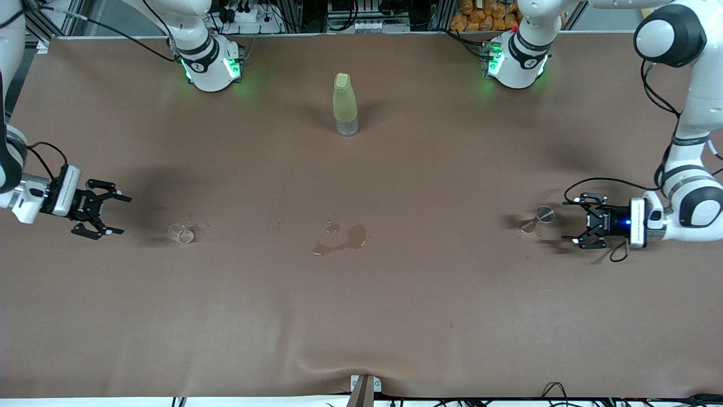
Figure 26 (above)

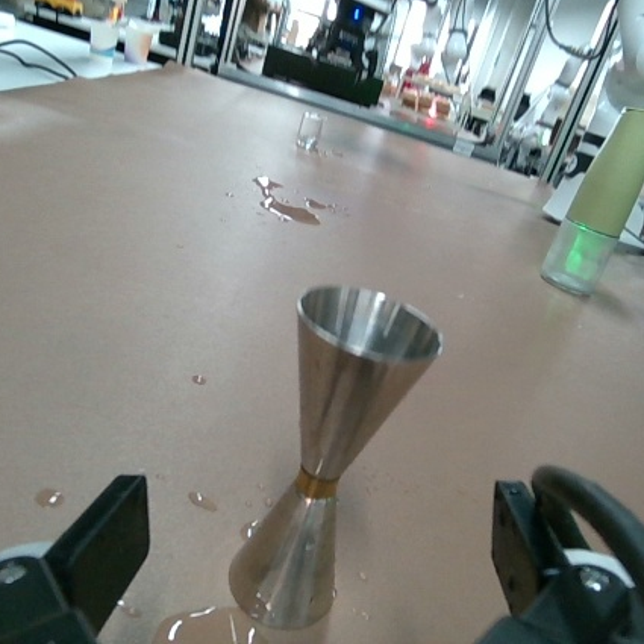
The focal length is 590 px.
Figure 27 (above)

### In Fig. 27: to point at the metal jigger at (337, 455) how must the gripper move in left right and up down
right: 0.4 cm, up: 0.6 cm

